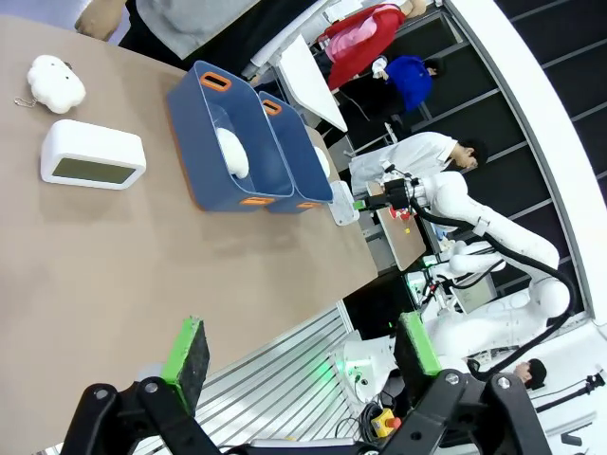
how about the spot at pixel (521, 62), is it farther than 1 m from the camera yes
Which of the spot at pixel (474, 183) or the spot at pixel (405, 282) is the shorter distance from the camera? the spot at pixel (405, 282)
Depth of the spot at pixel (262, 312) from the viewer? Report lengths in metres. roughly 0.60 m
